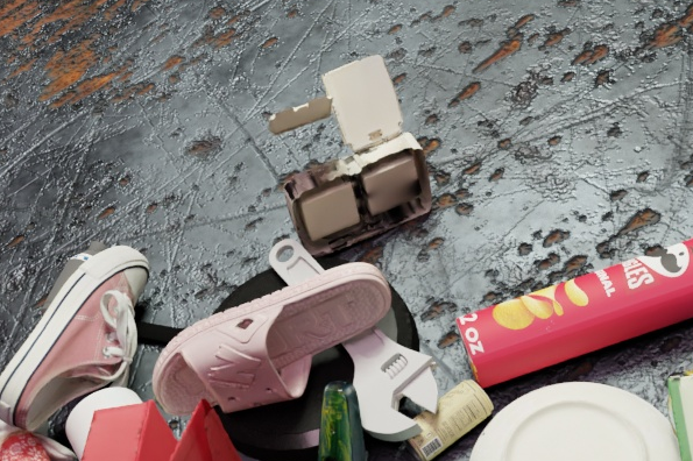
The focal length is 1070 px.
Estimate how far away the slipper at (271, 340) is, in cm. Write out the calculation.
Edges: (154, 397), (390, 298)
Actual size across the view: about 23.0 cm
Apparent size = sqrt((390 - 154)^2 + (397 - 298)^2) = 256 px
Distance from the camera = focal length * actual size / apparent size = 1070 * 23.0 / 256 = 96.1 cm
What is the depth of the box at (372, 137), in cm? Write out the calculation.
Edges: (327, 72), (391, 229)
Actual size across the view: about 16.7 cm
Apparent size = sqrt((391 - 327)^2 + (229 - 72)^2) = 170 px
Distance from the camera = focal length * actual size / apparent size = 1070 * 16.7 / 170 = 105.1 cm
